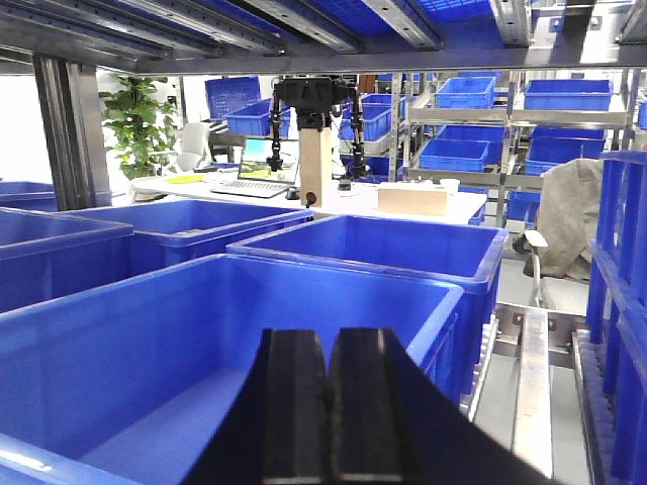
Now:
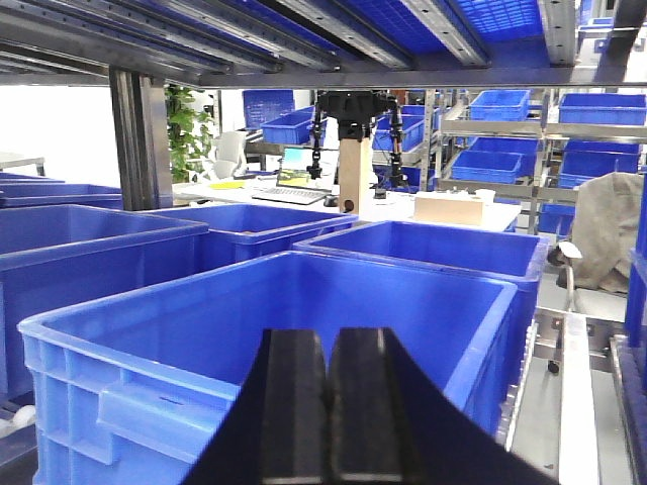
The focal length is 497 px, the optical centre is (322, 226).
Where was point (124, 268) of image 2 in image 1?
[29, 279]
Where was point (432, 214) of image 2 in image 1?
[395, 206]
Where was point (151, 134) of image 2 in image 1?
[83, 127]
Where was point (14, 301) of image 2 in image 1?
out of view
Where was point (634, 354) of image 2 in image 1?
[596, 350]
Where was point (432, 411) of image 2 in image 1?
on the gripper
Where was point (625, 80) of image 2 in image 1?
[581, 60]
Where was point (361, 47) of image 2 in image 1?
[301, 28]
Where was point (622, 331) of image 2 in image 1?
[584, 326]
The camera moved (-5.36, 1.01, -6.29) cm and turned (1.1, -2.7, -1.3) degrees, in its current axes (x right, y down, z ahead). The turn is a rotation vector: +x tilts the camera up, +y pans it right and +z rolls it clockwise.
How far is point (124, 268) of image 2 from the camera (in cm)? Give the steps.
Same point in image 1: (29, 279)
Lens distortion: small
Corrected for the turn = (29, 279) rotated by (-1.1, 2.7, 1.3) degrees = (58, 281)
Shift in x = 58 - 124 = -66 px
Pixels from centre = 58 - 322 = -264 px
Depth = (focal length * move right - pixels from centre * move ahead) / shift = (497 * (-5.36) - (-264) * (-6.29)) / (-66) = (-2663.92 - 1660.56) / (-66) = -4324.48 / (-66) = 65.5 cm
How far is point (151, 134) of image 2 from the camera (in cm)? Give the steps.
Same point in image 1: (83, 127)
Lens distortion: small
Corrected for the turn = (83, 127) rotated by (-1.1, 2.7, 1.3) degrees = (114, 134)
Shift in x = 114 - 151 = -37 px
Pixels from centre = 114 - 322 = -208 px
Depth = (focal length * move right - pixels from centre * move ahead) / shift = (497 * (-5.36) - (-208) * (-6.29)) / (-37) = (-2663.92 - 1308.32) / (-37) = -3972.24 / (-37) = 107.4 cm
